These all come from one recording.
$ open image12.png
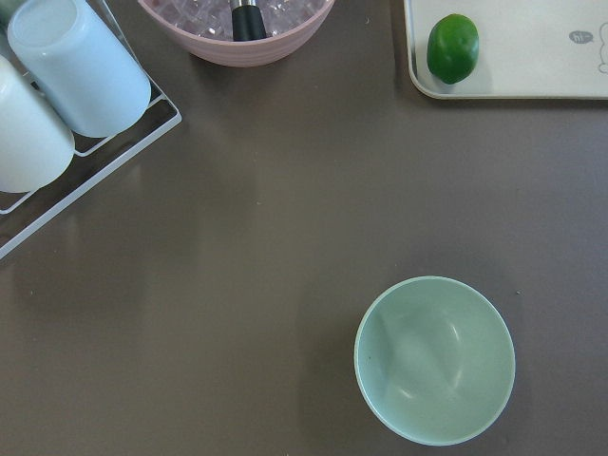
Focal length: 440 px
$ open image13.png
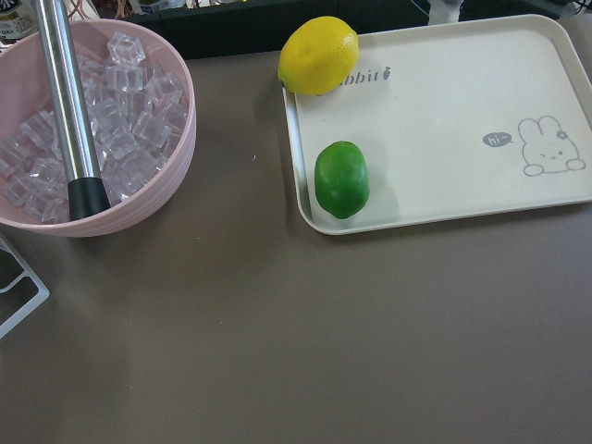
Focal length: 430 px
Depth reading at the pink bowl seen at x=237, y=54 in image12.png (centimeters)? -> The pink bowl seen at x=237, y=54 in image12.png sits about 37.2 centimetres away.
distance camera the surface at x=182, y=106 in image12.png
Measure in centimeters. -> The camera is 44.5 centimetres from the surface at x=182, y=106 in image12.png.
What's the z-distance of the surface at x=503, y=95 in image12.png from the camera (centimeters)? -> 46.4 centimetres, roughly.
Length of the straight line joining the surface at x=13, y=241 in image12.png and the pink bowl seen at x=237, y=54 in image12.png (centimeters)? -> They're about 26.7 centimetres apart.
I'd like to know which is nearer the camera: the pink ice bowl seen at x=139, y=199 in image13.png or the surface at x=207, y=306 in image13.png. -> It's the pink ice bowl seen at x=139, y=199 in image13.png.
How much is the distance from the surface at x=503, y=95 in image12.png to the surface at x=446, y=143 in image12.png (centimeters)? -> Straight line: 8.2 centimetres.
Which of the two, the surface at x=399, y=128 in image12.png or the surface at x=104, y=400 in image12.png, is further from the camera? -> the surface at x=399, y=128 in image12.png
